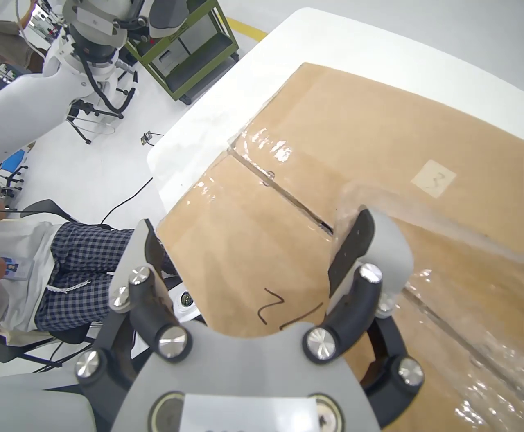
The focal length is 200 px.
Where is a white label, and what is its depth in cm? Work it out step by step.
Position in the image: (434, 179)
Endpoints: (421, 169), (447, 187)
Span in the image = √((447 - 421)² + (187 - 169)²) = 32 px
Physical span ≈ 1.9 cm
Distance = focal length × physical span / span in the image = 200 × 1.9 / 32 = 11.9 cm
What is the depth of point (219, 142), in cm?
43.8
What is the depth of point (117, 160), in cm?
169.5
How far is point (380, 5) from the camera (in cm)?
119.3
